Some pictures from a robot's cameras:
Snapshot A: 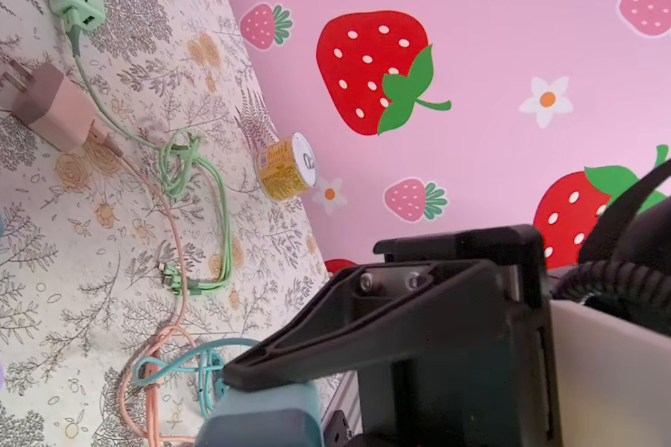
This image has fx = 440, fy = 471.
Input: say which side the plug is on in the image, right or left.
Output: Left
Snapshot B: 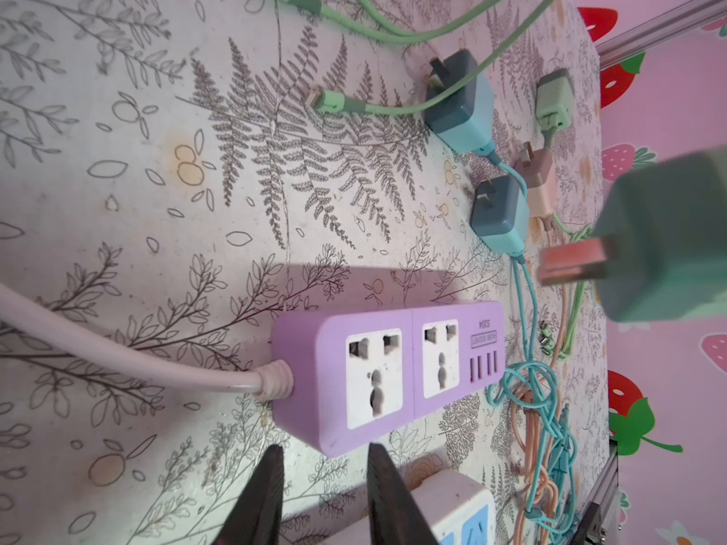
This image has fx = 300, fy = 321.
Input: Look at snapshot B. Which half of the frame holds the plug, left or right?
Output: Right
